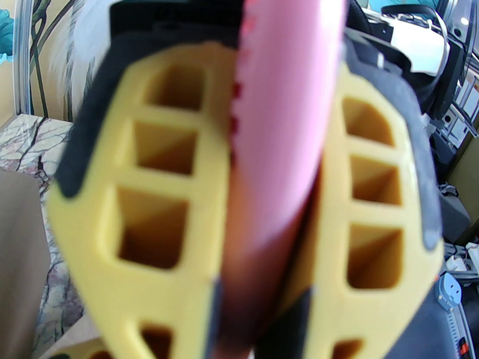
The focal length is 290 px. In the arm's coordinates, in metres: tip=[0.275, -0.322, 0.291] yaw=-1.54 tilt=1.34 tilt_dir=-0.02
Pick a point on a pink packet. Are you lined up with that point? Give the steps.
Pink packet: at (286, 107)
Where the gripper would land if lowered straight down: (194, 323)
Gap right in the image ≈ -0.003 m
Gap up in the image ≈ -0.010 m (measured parallel to the ground, though from here the point appears above the landing spot)
Image right, in the arm's axes = (cos(yaw), sin(yaw)) = (cos(-1.54), sin(-1.54)) = (0.031, -1.000)
Image up, in the arm's axes = (-sin(yaw), cos(yaw)) = (1.000, 0.031)
Move = gap right × image right + gap up × image up = -0.003 × (0.031, -1.000) + (-0.010) × (1.000, 0.031) = (-0.010, 0.003) m
New position = tip + move = (0.275, -0.322) + (-0.010, 0.003) = (0.265, -0.319) m
Distance to move = √((-0.010)² + 0.003²) = 0.010 m
Lined up (within 0.02 m)? 0.010 < 0.02, so yes
